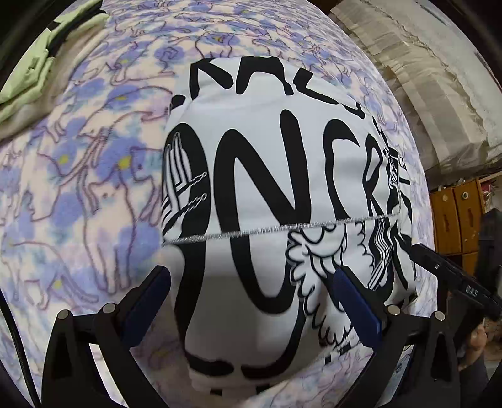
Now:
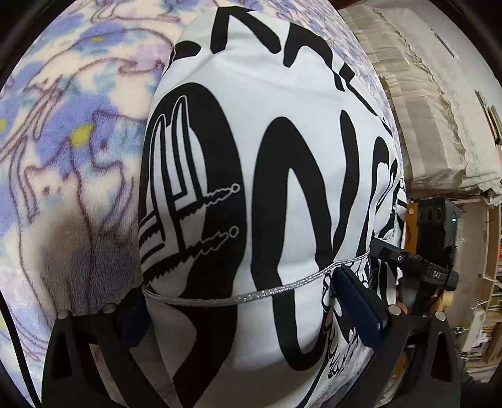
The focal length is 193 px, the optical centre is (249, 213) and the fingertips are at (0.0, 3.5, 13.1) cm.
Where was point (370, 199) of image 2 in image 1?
[327, 169]
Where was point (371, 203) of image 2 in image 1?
[330, 173]
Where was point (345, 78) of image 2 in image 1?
[298, 83]
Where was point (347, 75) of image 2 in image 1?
[304, 79]
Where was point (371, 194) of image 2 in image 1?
[326, 165]
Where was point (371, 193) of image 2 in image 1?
[326, 164]
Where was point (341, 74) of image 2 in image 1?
[295, 81]
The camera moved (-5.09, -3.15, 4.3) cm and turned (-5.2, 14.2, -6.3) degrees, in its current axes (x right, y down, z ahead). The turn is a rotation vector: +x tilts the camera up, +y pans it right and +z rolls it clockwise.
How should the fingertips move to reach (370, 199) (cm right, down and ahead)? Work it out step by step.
In image 1: (327, 169)
Lens distortion: too large to triangulate
Estimated depth ≈ 12.0 cm
Right of the camera ≈ 8.7 cm
Down from the camera ≈ -1.0 cm
From the fingertips = (right, down, depth) − fingertips = (8.7, -1.0, 12.0) − (0.0, 3.5, 13.1) = (8.7, -4.5, -1.1) cm
Between the fingers? no
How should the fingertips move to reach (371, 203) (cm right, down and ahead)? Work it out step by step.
In image 1: (330, 173)
Lens distortion: too large to triangulate
Estimated depth ≈ 12.3 cm
Right of the camera ≈ 9.0 cm
Down from the camera ≈ -0.7 cm
From the fingertips = (right, down, depth) − fingertips = (9.0, -0.7, 12.3) − (0.0, 3.5, 13.1) = (9.0, -4.2, -0.8) cm
Between the fingers? no
